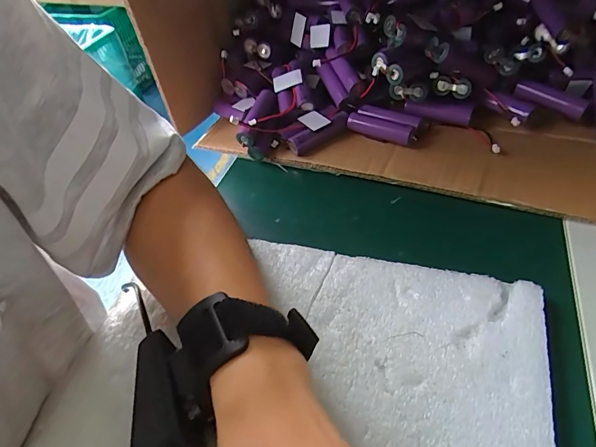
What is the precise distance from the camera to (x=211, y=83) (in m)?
0.470

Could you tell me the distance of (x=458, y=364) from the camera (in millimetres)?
222

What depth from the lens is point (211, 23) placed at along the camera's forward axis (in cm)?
46.3

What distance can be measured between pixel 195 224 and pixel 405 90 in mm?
233

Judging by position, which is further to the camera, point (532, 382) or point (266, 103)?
point (266, 103)

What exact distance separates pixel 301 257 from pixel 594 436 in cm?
20.1

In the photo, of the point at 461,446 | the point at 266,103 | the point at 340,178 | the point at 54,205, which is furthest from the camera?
the point at 266,103

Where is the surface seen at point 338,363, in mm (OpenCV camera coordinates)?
(24, 83, 236)

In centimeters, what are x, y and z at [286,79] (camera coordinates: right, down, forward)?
(-1.1, -14.7, 41.5)

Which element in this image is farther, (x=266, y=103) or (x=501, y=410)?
(x=266, y=103)

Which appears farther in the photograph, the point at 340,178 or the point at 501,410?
the point at 340,178

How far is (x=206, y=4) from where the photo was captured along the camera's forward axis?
455 mm

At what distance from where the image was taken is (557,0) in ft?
1.151

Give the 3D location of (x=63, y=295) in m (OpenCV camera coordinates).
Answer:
(-0.135, 0.042, 0.247)

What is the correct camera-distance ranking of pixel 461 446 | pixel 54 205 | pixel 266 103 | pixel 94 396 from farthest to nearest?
pixel 266 103 > pixel 94 396 > pixel 54 205 > pixel 461 446

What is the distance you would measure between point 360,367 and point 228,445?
9.6cm

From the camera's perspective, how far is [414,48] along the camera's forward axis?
36.9cm

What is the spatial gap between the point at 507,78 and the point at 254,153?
25.0cm

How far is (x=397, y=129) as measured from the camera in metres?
0.370

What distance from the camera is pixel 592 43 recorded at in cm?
33.6

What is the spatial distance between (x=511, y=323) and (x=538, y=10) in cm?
30.4

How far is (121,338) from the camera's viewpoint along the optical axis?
0.276 metres

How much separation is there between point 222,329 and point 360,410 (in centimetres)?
9.0
